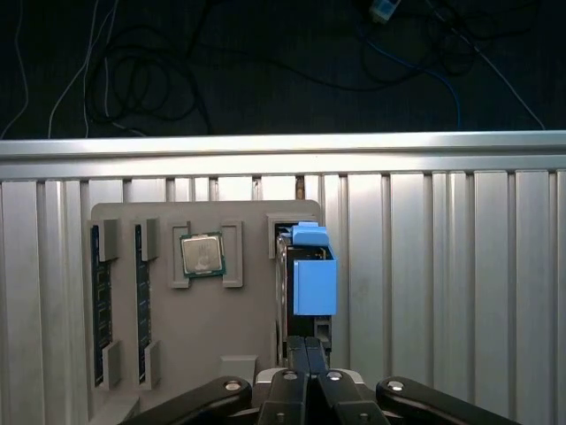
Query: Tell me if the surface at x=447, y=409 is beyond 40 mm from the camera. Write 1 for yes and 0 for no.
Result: 1
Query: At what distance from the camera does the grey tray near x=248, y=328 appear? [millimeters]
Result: 318
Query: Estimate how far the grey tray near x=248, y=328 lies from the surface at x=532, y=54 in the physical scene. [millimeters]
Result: 1350
